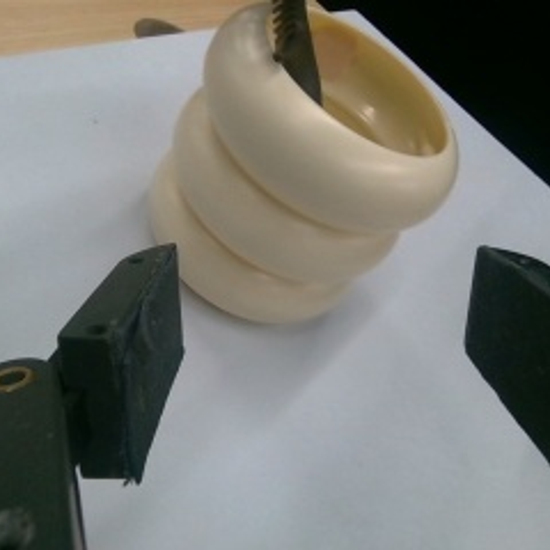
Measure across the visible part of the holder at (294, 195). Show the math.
True span ~ 9.6 cm
Opposite edges: (205, 79), (379, 261)
Span in pixels = sqrt((379 - 205)**2 + (261 - 79)**2) = 252 px
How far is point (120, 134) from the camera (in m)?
0.250
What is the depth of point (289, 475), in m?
0.189
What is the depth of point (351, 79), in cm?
22.2
